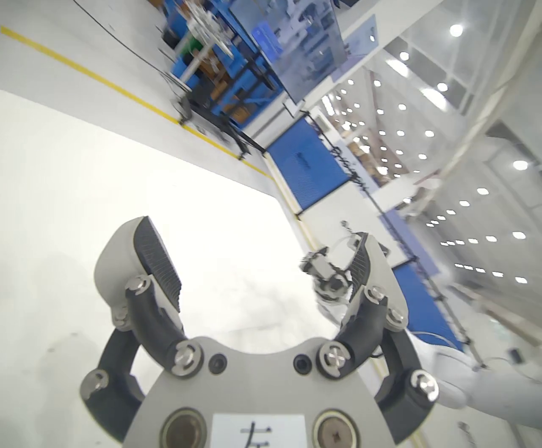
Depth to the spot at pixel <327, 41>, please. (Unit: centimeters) 202 centimeters
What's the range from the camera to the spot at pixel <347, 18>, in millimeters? 2546 millimeters
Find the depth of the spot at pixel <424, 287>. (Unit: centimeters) 251 centimeters
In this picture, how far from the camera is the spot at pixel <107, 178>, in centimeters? 31 centimeters
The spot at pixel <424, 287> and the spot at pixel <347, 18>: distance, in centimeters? 372 centimeters
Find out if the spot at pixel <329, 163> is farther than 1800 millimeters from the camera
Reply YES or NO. YES
